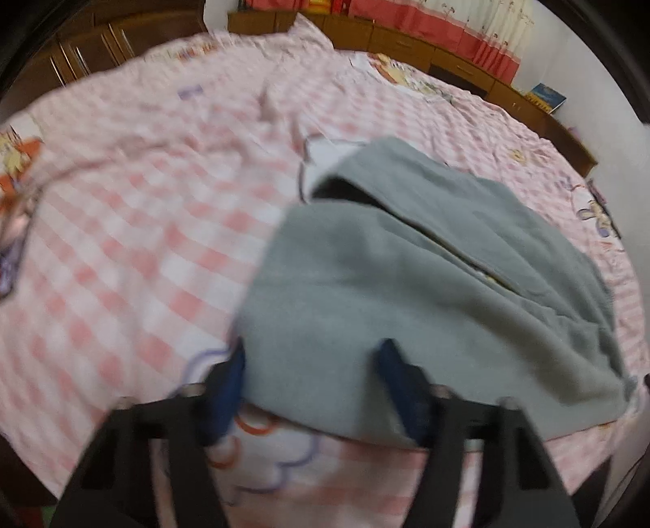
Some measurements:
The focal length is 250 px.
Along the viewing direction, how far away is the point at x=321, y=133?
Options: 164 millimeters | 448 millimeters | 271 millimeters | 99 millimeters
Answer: 271 millimeters
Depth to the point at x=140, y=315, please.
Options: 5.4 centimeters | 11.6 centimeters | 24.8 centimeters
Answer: 11.6 centimeters
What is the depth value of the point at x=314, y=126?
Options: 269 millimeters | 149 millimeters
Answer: 269 millimeters
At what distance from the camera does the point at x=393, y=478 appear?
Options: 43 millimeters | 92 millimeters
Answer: 92 millimeters
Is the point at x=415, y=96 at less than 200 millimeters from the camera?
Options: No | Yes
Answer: No
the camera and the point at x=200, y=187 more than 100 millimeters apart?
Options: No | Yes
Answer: Yes
